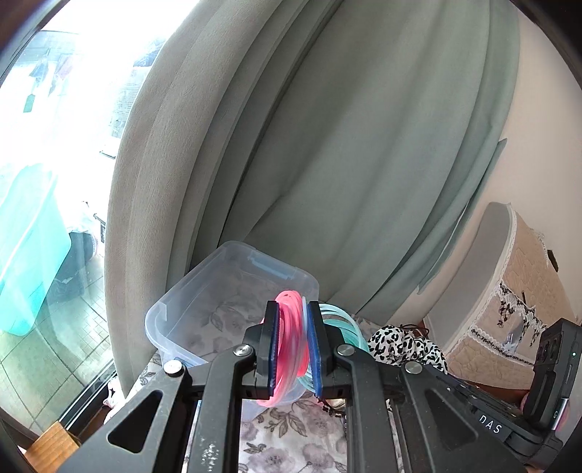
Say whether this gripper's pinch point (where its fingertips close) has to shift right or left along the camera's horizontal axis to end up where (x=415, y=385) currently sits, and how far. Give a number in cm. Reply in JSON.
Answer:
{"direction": "right", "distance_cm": 4.1}

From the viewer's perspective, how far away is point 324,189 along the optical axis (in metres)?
0.50

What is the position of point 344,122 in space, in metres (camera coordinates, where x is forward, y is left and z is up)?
(0.425, -0.121, 0.282)

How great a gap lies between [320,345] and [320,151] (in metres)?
0.47

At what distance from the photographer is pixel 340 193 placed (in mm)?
500

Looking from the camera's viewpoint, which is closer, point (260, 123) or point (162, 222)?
point (162, 222)

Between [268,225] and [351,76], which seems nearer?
[351,76]

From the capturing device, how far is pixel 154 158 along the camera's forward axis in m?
0.20

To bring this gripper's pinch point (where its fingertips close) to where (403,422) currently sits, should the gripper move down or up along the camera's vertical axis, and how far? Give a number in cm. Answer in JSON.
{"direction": "down", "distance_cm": 2.0}

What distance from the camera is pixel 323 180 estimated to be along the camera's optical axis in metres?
0.49

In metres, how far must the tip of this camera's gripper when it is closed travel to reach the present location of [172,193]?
0.20

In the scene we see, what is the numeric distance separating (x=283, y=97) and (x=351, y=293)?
1.813 ft

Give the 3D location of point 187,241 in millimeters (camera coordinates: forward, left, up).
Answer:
(341, 167, 14)

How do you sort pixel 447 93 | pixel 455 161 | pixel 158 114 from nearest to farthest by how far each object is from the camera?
pixel 158 114
pixel 447 93
pixel 455 161

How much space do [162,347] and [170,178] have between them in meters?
0.18

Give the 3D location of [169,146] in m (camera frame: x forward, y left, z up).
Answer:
(0.196, 0.129, 0.112)

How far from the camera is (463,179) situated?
16.91 inches

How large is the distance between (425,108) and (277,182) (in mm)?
423

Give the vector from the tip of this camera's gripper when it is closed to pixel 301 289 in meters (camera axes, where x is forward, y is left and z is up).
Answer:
(0.327, -0.024, -0.045)

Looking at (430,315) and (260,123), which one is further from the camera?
(430,315)

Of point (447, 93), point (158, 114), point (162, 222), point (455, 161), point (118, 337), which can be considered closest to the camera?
point (158, 114)

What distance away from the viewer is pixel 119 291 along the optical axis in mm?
248

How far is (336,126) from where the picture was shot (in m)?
0.43

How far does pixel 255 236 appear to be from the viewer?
60.2 centimetres

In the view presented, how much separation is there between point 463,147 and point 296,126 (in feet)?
1.45

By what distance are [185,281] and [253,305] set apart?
10.84 inches

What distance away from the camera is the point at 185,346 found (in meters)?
0.36
